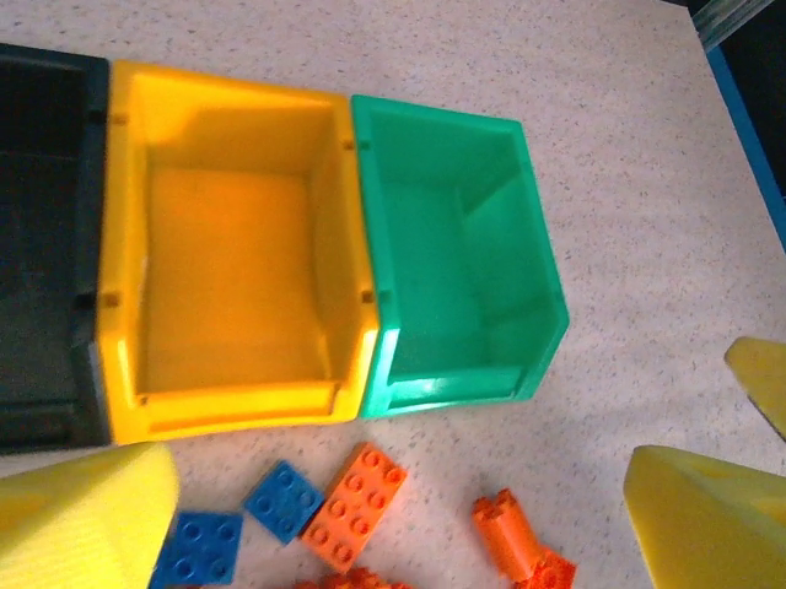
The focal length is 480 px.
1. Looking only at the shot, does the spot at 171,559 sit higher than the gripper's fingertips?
no
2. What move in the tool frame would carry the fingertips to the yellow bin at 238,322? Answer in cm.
left 9.7 centimeters / down 7.3 centimeters / forward 17.8 centimeters
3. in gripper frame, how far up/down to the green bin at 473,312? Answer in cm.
down 9.9 centimeters
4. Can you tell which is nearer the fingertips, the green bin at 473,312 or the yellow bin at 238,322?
the yellow bin
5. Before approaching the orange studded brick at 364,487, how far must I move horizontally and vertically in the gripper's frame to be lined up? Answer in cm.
left 2.0 centimeters / down 14.4 centimeters
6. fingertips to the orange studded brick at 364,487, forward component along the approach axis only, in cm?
about 12.0 centimeters
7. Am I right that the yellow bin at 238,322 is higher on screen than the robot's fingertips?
yes
